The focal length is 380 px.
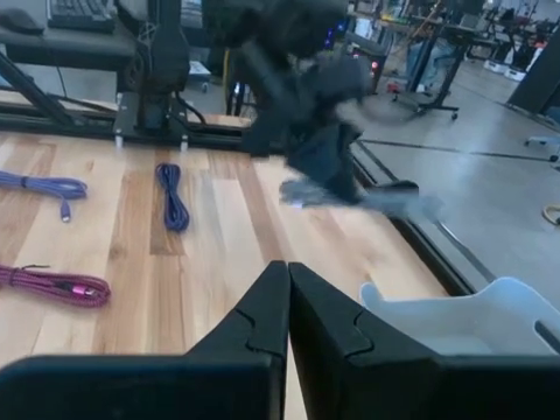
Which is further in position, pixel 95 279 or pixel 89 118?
pixel 89 118

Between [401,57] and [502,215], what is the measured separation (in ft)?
9.306

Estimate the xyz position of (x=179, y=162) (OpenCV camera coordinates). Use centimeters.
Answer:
(-15.8, -7.3, 57.9)

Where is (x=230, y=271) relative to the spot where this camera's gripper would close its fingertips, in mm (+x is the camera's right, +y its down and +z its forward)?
(-56, 47, 297)

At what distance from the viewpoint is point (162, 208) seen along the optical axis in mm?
471

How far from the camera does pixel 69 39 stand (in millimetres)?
797

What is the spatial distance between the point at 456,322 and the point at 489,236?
2305 millimetres

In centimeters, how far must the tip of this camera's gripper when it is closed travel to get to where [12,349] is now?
27.9

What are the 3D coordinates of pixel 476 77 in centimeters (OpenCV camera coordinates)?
(268.3, -181.7, 540.8)

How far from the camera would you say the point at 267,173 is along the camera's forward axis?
0.615 metres

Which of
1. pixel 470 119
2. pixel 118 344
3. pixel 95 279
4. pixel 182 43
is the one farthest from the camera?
pixel 470 119

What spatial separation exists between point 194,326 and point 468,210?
2660 mm

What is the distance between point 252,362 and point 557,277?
8.733 feet

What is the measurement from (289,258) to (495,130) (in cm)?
473.8

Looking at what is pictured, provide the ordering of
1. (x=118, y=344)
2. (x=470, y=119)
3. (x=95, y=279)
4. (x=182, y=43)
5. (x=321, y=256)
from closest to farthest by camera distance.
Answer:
(x=118, y=344) < (x=95, y=279) < (x=321, y=256) < (x=182, y=43) < (x=470, y=119)

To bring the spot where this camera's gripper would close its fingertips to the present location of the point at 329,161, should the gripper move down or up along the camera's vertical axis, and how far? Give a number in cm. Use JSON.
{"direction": "up", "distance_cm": 6.6}

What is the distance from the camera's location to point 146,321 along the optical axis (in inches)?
12.88

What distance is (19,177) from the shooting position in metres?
0.434

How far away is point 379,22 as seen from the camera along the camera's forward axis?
4373mm

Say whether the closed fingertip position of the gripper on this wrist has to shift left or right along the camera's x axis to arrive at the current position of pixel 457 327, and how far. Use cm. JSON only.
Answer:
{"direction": "right", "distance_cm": 17.4}

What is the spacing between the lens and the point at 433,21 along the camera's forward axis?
405.3 centimetres

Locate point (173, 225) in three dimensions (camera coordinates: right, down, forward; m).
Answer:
(-0.126, 0.019, 0.437)

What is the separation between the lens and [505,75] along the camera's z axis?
516.3 centimetres

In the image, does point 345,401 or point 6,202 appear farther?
point 6,202

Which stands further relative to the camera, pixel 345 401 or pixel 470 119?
pixel 470 119

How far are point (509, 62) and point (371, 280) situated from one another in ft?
18.276

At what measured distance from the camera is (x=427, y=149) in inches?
135.91
